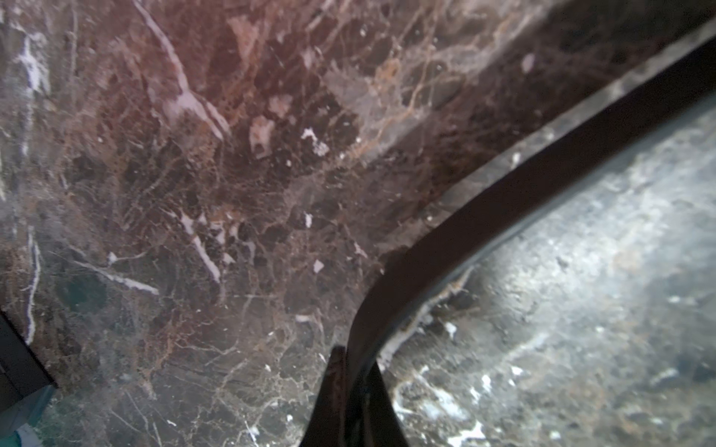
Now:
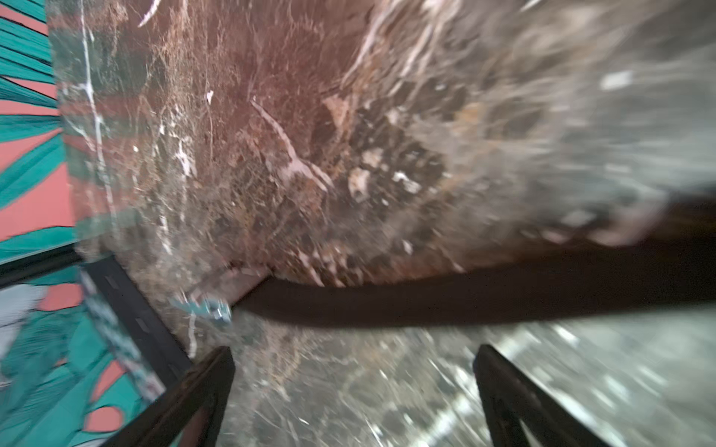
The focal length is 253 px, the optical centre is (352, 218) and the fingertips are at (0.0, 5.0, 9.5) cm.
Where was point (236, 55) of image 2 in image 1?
out of view
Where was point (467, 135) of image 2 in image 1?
[384, 96]
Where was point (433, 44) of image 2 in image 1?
out of view
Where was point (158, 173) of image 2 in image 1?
out of view
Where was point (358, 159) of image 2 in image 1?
[264, 104]
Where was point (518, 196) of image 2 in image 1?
[424, 174]
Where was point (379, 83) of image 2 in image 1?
[296, 13]
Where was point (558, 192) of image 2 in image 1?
[461, 173]
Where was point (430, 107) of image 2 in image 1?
[349, 55]
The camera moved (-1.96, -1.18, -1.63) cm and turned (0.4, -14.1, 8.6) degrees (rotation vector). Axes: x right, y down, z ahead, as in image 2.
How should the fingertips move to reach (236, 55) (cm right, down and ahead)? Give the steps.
Match in image 1: out of view, so can't triangulate
Depth by eye ~ 15.0 cm
Right of the camera ~ -6.9 cm
Down from the camera ~ -9.0 cm
Offset = (right, down, depth) - fingertips = (-6.9, -9.0, 15.0) - (0.0, 5.0, 9.5) = (-6.9, -14.0, 5.5) cm
Between the fingers? no
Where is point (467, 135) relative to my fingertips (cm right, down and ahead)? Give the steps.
Match in image 1: (384, 96)
Lens distortion: small
Corrected for the turn = (384, 96) rotated by (-0.4, 14.1, -8.6) degrees = (430, 83)
Shift in y = 83 - 135 = -52 px
Pixels from centre = 83 - 218 = -135 px
Depth = (focal length * move down - pixels from centre * move ahead) / shift = (253 * (-1.18) - (-135) * (-1.63)) / (-52) = (-298.54 - 220.05) / (-52) = -518.59 / (-52) = 10.0 cm
Right of the camera ~ 4.5 cm
Down from the camera ~ -3.1 cm
Offset = (right, down, depth) - fingertips = (4.5, -3.1, 10.0) - (0.0, 5.0, 9.5) = (4.5, -8.1, 0.5) cm
Between the fingers? no
